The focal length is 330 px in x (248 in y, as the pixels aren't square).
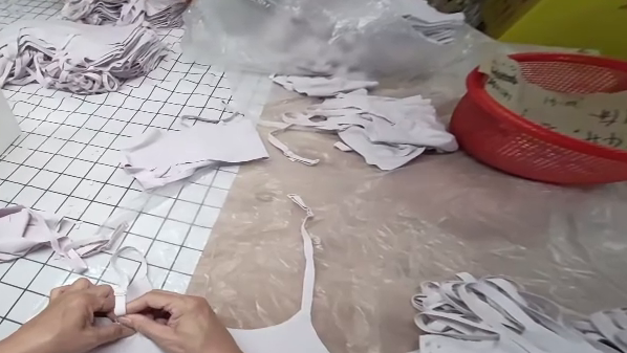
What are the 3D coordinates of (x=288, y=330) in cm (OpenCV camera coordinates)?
(-1.4, 21.7, 36.9)

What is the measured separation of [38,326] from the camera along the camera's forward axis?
0.654 ft

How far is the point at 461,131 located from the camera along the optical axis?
0.723m

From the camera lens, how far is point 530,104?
2.587 feet

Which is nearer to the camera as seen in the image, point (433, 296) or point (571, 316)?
point (433, 296)

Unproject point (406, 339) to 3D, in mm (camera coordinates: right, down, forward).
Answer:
(97, 230, 418)

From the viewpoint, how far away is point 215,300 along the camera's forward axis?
0.361 meters

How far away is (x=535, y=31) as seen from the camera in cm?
160.6

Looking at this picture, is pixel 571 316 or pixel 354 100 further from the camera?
pixel 354 100

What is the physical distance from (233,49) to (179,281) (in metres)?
0.593

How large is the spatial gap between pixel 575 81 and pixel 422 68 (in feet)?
0.656

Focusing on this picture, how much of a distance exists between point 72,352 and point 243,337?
18.3cm

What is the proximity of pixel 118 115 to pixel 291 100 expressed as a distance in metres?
0.322

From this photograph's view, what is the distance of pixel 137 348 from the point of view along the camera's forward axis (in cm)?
27.3

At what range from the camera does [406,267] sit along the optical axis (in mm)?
499

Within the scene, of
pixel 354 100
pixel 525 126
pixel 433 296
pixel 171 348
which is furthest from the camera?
pixel 354 100

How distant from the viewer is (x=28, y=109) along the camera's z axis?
0.508 meters

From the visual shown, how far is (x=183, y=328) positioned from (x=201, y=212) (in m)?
0.227

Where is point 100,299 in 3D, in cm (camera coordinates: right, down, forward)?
(-18.3, 15.3, 26.1)

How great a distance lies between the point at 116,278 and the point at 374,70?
0.717 metres

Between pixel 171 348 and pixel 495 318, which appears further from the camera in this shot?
pixel 495 318

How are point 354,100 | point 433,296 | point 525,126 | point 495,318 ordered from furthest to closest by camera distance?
1. point 354,100
2. point 525,126
3. point 433,296
4. point 495,318

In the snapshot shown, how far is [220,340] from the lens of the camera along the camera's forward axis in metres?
0.273
